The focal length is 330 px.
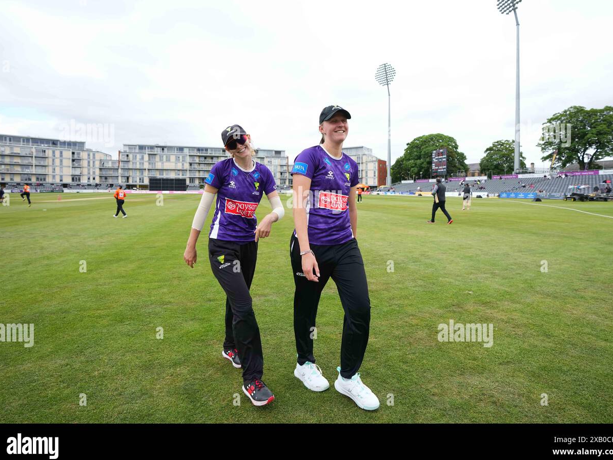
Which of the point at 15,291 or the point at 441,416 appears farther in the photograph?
the point at 15,291

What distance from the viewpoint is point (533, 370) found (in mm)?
3380

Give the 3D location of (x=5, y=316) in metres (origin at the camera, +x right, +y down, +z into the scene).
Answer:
(-4.34, 1.24, 4.93)

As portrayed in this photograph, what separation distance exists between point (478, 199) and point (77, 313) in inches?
2170

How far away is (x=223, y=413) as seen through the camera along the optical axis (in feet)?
9.21

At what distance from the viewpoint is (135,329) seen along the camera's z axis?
177 inches

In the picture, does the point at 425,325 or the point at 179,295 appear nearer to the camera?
the point at 425,325

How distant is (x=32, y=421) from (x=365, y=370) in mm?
2881

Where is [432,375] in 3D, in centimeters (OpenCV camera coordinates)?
(125, 145, 332)

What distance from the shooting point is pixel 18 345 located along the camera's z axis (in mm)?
4043

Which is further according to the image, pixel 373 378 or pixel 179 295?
pixel 179 295

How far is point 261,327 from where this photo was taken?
460 centimetres

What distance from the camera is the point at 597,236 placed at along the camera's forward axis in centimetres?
1185

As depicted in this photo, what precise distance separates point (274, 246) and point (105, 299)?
560cm

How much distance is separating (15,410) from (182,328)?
1864 millimetres

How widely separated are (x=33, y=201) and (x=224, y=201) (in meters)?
53.1

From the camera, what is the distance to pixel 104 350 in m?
3.91

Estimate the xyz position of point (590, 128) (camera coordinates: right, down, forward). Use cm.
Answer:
(5806, -2069, 6655)

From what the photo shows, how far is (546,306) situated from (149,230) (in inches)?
555

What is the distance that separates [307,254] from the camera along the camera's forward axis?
9.73ft

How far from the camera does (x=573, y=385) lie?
3.09 metres
